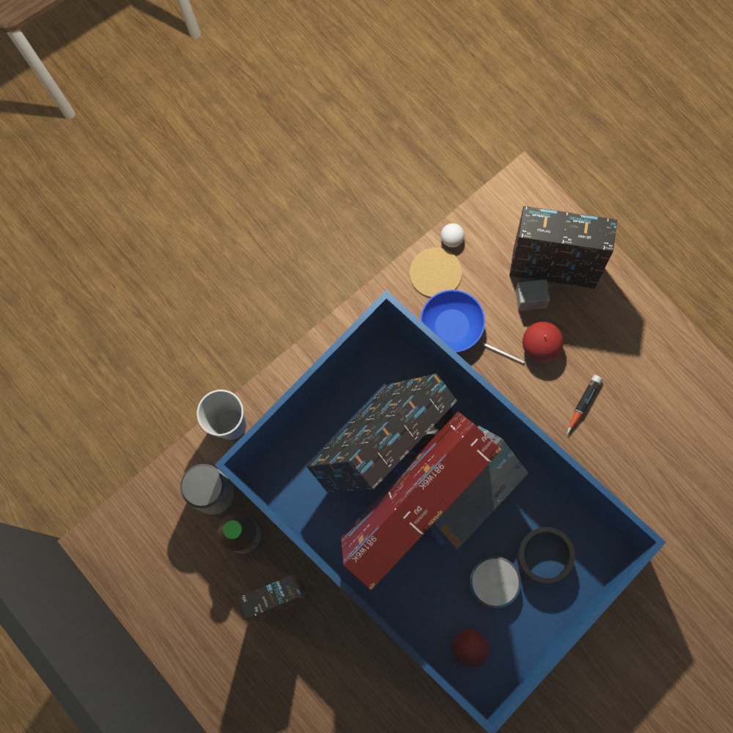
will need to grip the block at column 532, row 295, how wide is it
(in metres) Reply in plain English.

Edge to edge, the block at column 532, row 295 spans 0.06 m.

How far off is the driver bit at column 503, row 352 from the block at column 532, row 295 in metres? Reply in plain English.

Measured point to point, the block at column 532, row 295 and the driver bit at column 503, row 352 are 0.11 m apart.

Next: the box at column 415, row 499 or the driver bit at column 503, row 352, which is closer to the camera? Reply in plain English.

Between the box at column 415, row 499 and the driver bit at column 503, row 352, the one that comes first in depth is the box.

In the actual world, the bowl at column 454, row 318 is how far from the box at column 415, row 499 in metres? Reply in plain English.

The bowl at column 454, row 318 and the box at column 415, row 499 sit about 0.49 m from each other.

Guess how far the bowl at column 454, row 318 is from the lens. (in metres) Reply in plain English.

The camera's distance to the bowl at column 454, row 318 comes out to 2.05 m.

